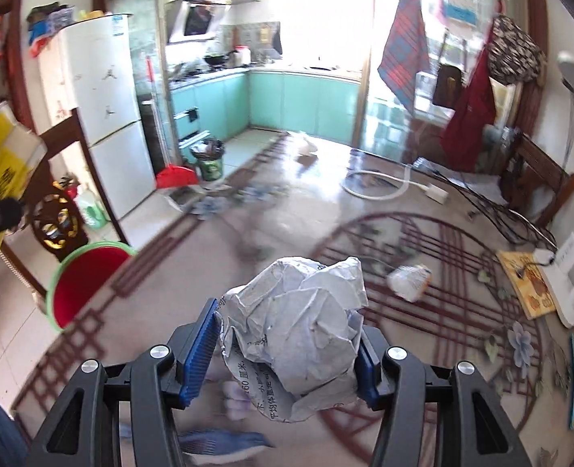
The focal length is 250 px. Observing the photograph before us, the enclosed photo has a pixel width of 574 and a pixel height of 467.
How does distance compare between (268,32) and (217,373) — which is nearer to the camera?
(217,373)

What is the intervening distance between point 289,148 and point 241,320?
1.857 feet

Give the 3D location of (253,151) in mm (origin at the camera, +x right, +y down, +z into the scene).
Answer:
(-325, -796, 2317)

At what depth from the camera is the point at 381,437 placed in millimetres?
45

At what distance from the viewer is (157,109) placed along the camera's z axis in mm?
1323

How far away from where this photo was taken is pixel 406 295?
10.17 inches

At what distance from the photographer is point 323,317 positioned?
78mm

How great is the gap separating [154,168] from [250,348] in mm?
2047

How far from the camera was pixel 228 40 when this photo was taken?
2469mm

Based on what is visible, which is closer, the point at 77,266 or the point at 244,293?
the point at 244,293

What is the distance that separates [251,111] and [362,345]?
302.7 centimetres

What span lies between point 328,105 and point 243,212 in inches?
92.65

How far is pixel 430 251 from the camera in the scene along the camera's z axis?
35.7cm

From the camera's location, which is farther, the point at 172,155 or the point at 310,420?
the point at 172,155

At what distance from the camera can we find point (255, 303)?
8.9 cm

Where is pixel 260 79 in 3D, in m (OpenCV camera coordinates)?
(-0.279, -1.713, 2.370)

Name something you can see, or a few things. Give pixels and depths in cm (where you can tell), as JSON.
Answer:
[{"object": "power strip", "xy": [436, 194], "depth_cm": 45.9}, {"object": "picture book", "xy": [527, 282]}, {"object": "patterned table", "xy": [276, 222], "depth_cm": 39.2}, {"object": "smaller crumpled white scrap", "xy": [408, 280], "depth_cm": 26.5}]

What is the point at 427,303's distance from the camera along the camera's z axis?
285 millimetres
